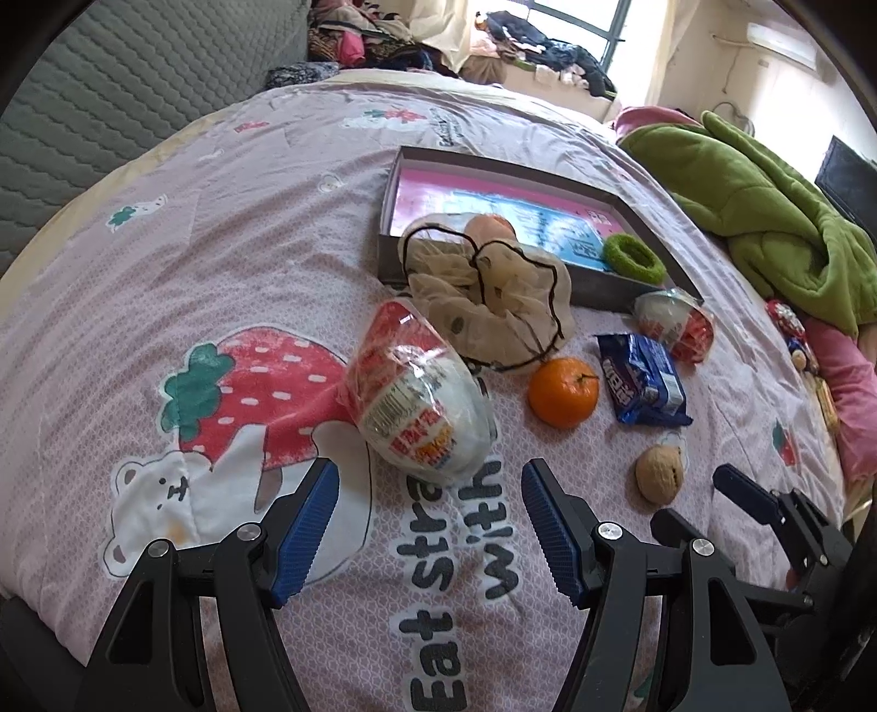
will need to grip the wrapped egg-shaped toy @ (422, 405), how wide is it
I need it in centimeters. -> 4.7 centimeters
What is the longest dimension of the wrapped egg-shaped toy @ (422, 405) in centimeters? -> 6.8 centimeters
